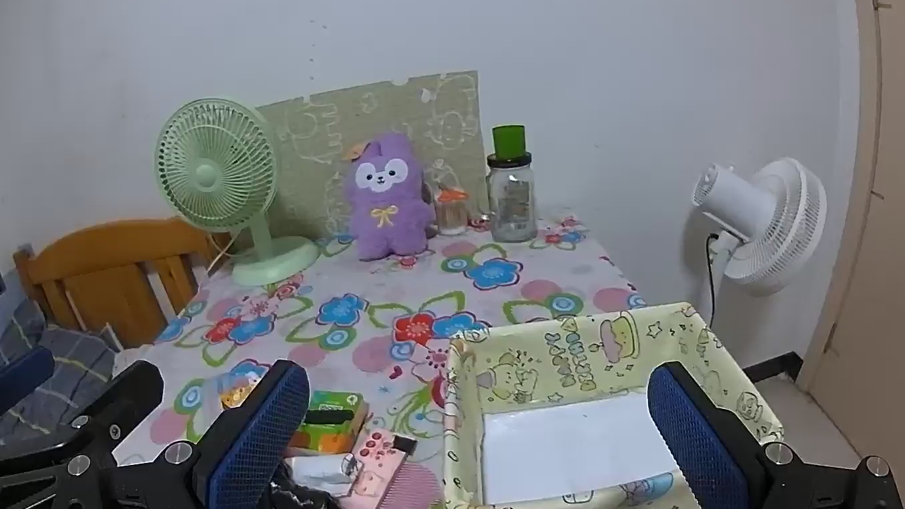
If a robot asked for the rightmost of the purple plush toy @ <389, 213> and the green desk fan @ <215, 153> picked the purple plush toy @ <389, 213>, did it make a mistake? no
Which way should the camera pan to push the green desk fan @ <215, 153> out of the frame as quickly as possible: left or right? right
